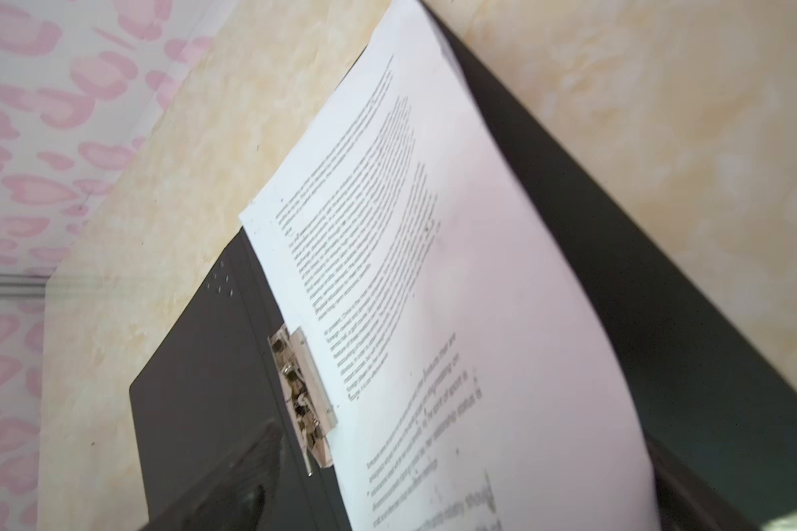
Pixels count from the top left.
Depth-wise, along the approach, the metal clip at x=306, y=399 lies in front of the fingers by 10 centimetres.
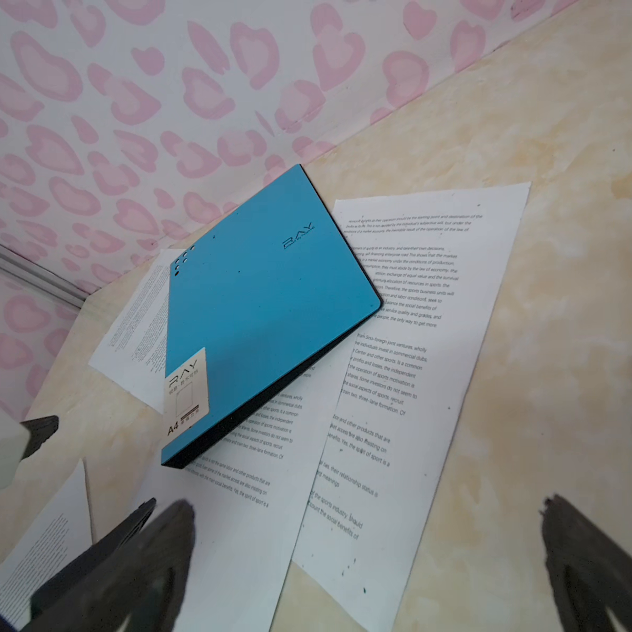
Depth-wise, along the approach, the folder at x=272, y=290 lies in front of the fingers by 28 centimetres.
